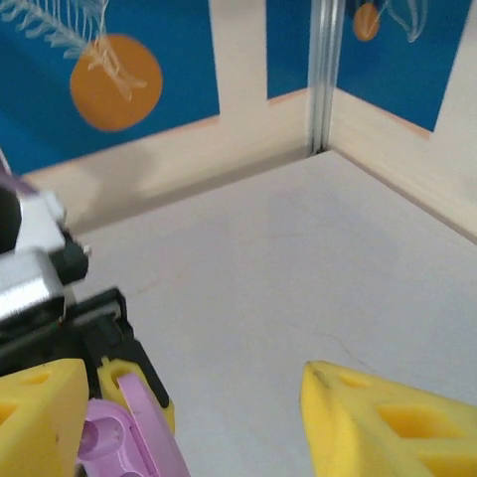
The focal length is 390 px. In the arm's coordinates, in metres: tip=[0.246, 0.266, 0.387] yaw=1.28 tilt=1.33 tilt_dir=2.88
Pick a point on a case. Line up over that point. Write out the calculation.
Case: at (121, 437)
Going straight down, the gripper lands: below the picture
Gap right in the picture ≈ -0.040 m
Gap up in the picture ≈ 0.021 m
Picture right, in the arm's axes = (cos(yaw), sin(yaw)) = (cos(1.28), sin(1.28)) = (0.287, 0.958)
Picture up, in the arm's axes = (-sin(yaw), cos(yaw)) = (-0.958, 0.287)
Move = gap right × picture right + gap up × picture up = -0.040 × (0.287, 0.958) + 0.021 × (-0.958, 0.287) = (-0.032, -0.032) m
New position = tip + move = (0.246, 0.266) + (-0.032, -0.032) = (0.214, 0.234) m
Length of the move = √((-0.032)² + (-0.032)²) = 0.045 m
Already lined up (within 0.02 m)? 0.045 ≥ 0.02, so no
